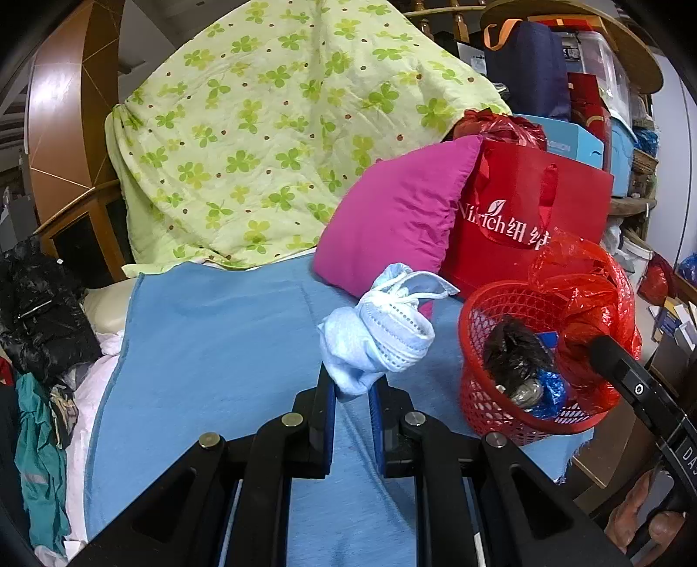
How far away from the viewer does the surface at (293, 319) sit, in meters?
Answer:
Approximately 0.547 m.
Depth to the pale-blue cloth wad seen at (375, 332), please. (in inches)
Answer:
I'd say 3.6 in.
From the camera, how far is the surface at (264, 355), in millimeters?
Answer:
Somewhere near 472 mm.
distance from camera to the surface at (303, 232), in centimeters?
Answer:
94.3 cm or so.
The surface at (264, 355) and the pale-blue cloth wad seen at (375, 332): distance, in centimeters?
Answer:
I'd say 42.5 cm.
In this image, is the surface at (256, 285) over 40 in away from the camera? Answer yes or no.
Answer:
no
